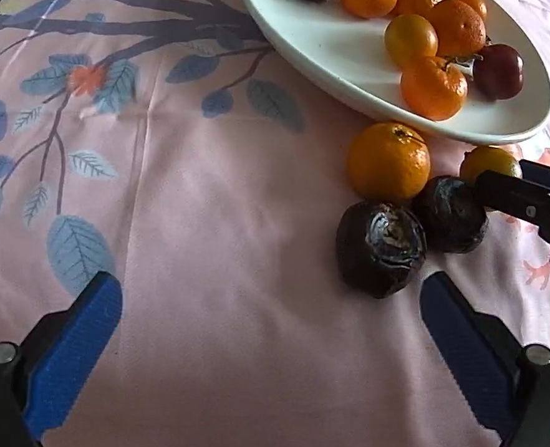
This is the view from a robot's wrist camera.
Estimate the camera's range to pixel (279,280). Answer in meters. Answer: Close to 0.162m.
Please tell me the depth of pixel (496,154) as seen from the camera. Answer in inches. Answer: It's 7.1in away.
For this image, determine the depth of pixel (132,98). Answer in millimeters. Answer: I'd say 190mm.
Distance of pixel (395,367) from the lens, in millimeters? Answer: That's 152mm.
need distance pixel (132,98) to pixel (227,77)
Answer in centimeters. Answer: About 5.6cm apart.
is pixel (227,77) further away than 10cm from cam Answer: yes
